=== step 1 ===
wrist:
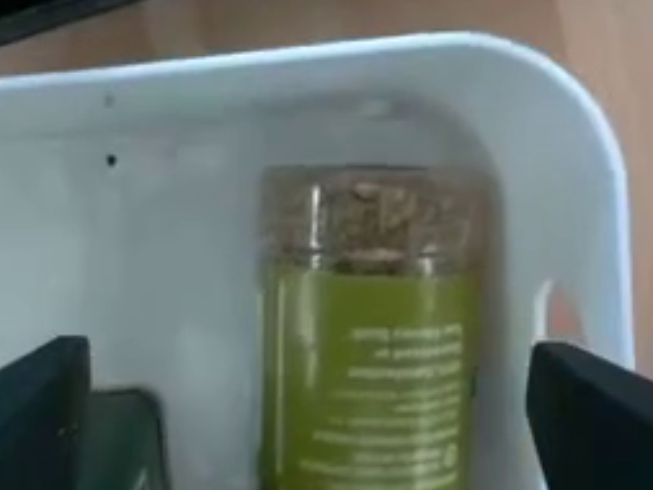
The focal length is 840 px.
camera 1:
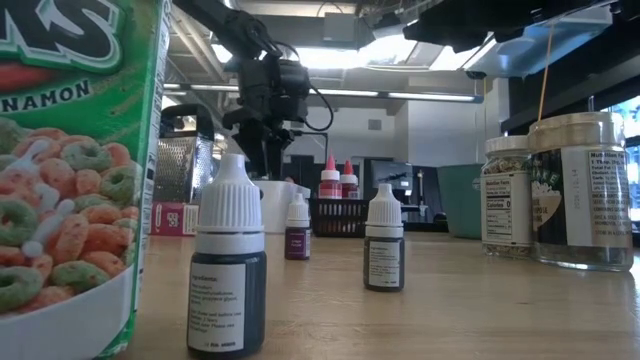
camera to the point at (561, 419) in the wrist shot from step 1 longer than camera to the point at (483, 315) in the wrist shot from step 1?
no
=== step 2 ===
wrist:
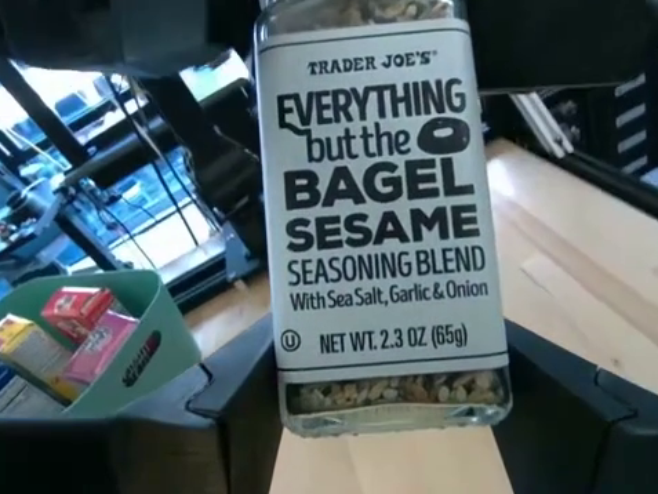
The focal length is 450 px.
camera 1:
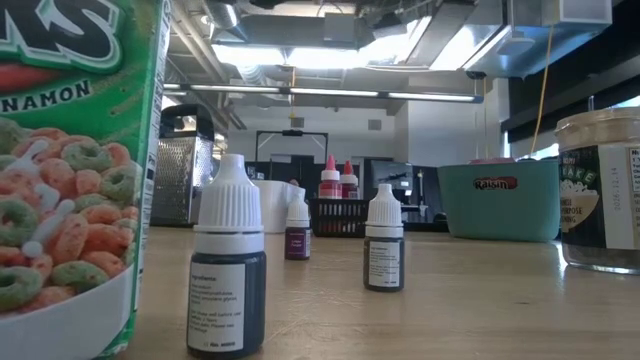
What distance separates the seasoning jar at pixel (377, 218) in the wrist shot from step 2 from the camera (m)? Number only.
0.083
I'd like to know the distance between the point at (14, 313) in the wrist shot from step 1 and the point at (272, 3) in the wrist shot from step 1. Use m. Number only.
0.096
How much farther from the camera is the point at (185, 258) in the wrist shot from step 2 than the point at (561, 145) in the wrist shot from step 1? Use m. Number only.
0.586
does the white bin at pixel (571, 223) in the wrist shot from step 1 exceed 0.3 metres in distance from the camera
no
